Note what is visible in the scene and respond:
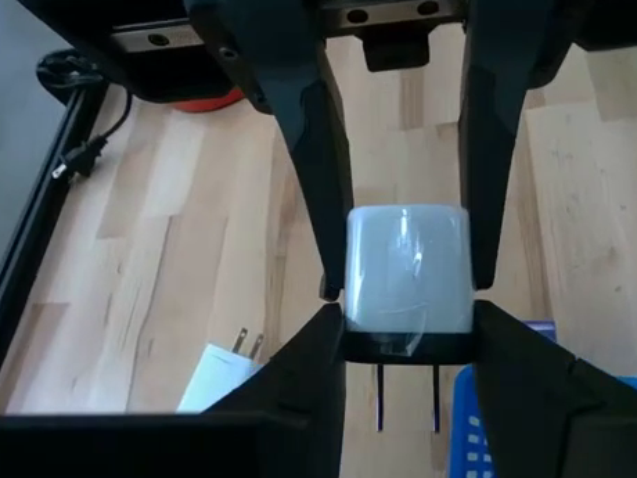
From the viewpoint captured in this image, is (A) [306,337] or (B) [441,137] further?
(B) [441,137]

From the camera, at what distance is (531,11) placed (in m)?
0.090

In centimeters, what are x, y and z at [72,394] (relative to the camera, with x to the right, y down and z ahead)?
(-17.2, 11.0, 33.6)

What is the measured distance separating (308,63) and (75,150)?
0.390 m

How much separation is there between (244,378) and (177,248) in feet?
0.462

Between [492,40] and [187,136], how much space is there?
0.355 metres

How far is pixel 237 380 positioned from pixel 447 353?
19.2 cm

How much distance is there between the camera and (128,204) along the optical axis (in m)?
0.402

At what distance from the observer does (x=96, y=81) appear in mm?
463

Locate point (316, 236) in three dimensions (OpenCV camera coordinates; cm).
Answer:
(0.0, -0.1, 10.6)

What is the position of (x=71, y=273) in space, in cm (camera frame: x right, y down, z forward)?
(-20.1, 2.9, 39.2)

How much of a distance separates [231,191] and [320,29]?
0.258 m

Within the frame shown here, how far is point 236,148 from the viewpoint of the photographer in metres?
0.379

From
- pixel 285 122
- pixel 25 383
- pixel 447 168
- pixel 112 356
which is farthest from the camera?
pixel 25 383

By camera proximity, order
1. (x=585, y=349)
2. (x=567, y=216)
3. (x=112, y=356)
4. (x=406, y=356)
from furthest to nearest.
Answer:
(x=112, y=356), (x=567, y=216), (x=585, y=349), (x=406, y=356)

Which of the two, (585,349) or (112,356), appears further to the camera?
(112,356)

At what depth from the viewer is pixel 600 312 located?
0.709ft

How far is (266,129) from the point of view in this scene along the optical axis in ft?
1.227

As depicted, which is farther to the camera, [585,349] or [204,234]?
[204,234]

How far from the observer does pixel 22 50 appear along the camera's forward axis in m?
2.678

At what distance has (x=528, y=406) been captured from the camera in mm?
70

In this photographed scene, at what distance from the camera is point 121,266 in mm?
373
